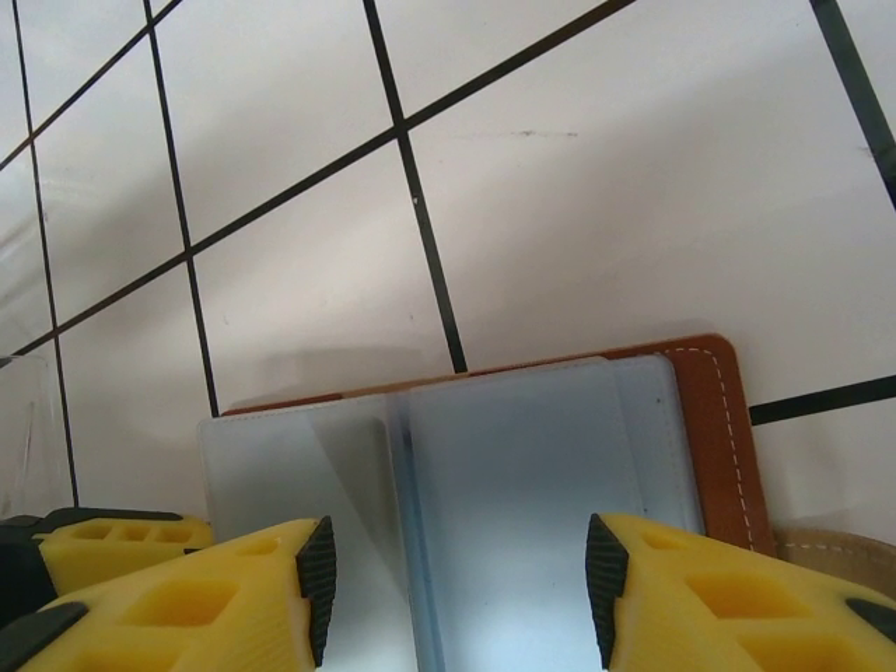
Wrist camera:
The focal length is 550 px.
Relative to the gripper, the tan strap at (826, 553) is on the right.
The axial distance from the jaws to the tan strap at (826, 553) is 1 centimeter.
